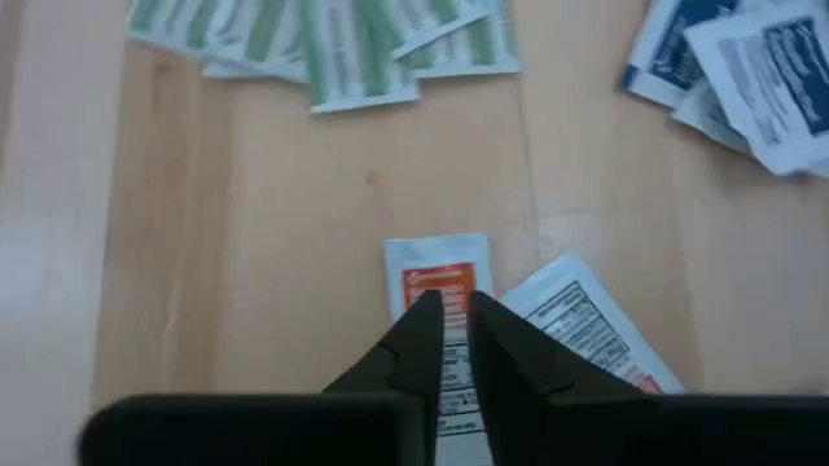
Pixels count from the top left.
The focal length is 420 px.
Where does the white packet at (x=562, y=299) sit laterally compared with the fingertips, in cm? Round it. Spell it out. right by three centimetres
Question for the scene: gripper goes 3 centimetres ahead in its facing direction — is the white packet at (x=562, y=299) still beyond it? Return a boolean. false
